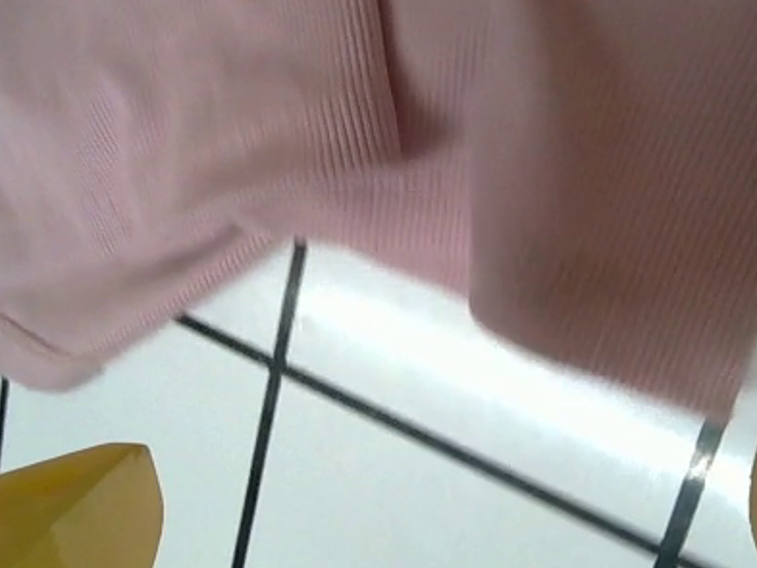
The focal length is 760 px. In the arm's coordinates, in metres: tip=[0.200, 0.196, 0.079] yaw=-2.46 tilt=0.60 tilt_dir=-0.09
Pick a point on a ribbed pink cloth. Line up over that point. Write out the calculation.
Ribbed pink cloth: pixel (480, 8)
Spot straight below the gripper: (574, 371)
Error right in the picture ≈ -0.023 m
Error up in the picture ≈ 0.070 m
Picture right, in the arm's axes = (cos(yaw), sin(yaw)) = (cos(-2.46), sin(-2.46)) = (-0.777, -0.630)
Picture up, in the arm's axes = (-sin(yaw), cos(yaw)) = (0.630, -0.777)
Move = error right × picture right + error up × picture up = -0.023 × (-0.777, -0.630) + 0.070 × (0.630, -0.777) = (0.062, -0.040) m
New position = tip + move = (0.200, 0.196) + (0.062, -0.040) = (0.262, 0.156) m
Length of the move = √(0.062² + (-0.040)²) = 0.074 m
Lined up before the move (within 0.02 m)? 0.074 ≥ 0.02, so no
